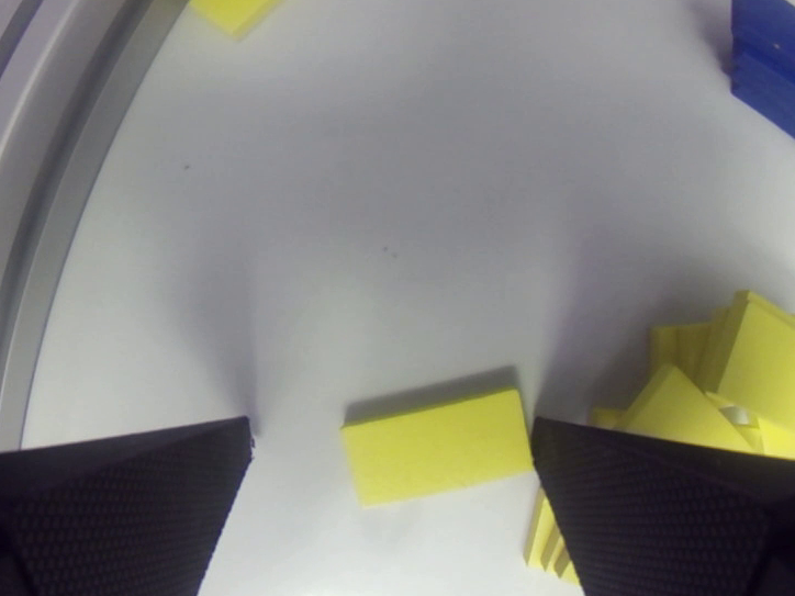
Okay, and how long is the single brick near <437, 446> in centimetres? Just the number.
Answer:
4.2
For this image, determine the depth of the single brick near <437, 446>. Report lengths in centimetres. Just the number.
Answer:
11.2
